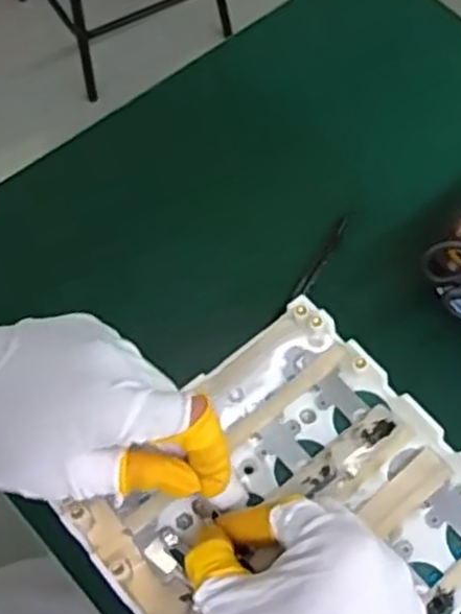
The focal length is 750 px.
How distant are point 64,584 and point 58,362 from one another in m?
0.34

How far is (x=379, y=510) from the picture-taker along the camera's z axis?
38.6 cm

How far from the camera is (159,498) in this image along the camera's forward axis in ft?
1.29

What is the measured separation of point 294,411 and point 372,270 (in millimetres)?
260

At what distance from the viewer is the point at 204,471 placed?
35.0 centimetres

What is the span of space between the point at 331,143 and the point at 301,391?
0.43m

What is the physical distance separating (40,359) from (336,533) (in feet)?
0.50

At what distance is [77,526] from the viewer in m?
0.38

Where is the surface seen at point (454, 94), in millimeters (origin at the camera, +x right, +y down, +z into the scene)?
(237, -223, 775)

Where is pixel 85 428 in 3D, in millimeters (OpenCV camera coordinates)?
(-61, 53, 333)

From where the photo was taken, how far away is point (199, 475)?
0.35 m

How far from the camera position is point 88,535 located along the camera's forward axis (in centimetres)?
38.3

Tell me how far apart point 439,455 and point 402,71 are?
506mm

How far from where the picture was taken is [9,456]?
1.120 ft

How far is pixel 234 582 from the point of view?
0.32 m

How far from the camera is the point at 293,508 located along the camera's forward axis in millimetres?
335

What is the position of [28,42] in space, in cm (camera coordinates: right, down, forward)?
(-57.2, -76.4, 226.5)
